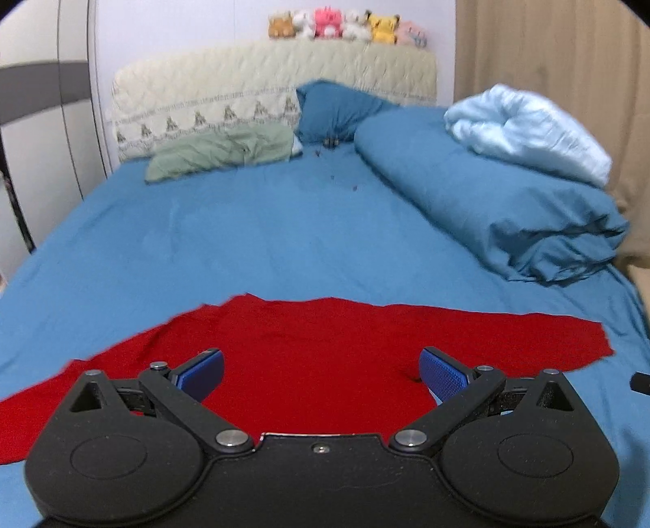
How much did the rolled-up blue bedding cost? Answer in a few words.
Can't tell from the photo

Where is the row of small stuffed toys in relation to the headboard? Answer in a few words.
Along the top of the headboard

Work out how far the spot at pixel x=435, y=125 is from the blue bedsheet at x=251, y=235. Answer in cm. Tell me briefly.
61.9 centimeters

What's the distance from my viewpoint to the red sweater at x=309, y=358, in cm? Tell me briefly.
I'd estimate 36.6 centimeters.

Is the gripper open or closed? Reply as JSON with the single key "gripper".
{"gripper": "open"}

